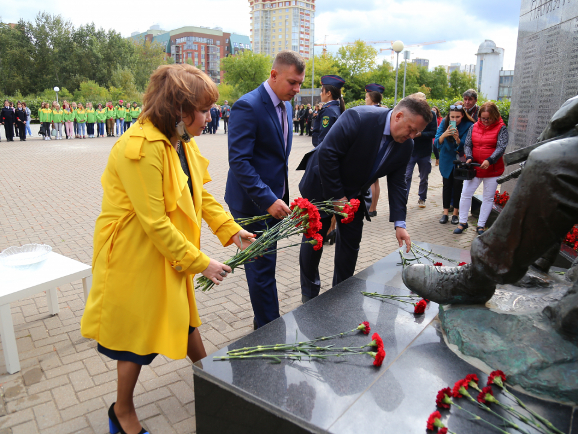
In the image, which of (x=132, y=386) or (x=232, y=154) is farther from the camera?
(x=232, y=154)

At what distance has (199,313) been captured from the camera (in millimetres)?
4121

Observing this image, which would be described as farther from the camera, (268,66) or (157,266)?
(268,66)

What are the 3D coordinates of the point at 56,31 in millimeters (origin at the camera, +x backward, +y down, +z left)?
(-40454, -16982, 21285)

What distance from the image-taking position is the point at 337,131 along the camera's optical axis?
3.56 meters

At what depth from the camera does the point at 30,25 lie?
130 feet

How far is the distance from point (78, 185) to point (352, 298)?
29.2 ft

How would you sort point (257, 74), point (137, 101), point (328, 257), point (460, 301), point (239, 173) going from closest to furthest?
1. point (460, 301)
2. point (239, 173)
3. point (328, 257)
4. point (137, 101)
5. point (257, 74)

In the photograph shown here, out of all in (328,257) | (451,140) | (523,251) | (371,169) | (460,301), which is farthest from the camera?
(451,140)

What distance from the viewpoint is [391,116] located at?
11.4 feet

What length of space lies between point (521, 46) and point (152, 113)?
768 centimetres

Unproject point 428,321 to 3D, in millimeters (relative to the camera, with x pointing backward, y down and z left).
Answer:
(-2760, 661, -882)

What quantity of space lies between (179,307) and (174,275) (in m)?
0.17

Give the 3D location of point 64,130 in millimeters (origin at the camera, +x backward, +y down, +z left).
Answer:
(-24361, -4773, 12388)

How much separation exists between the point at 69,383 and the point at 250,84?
176ft

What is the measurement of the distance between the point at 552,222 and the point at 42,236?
646cm

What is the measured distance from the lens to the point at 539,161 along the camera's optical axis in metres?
1.98

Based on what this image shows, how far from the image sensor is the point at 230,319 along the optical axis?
3.95 meters

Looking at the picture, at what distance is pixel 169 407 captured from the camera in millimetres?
2776

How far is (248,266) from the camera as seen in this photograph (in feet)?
11.0

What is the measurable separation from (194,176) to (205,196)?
330 millimetres

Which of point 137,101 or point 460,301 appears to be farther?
point 137,101

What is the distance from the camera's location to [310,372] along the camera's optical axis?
2194 mm
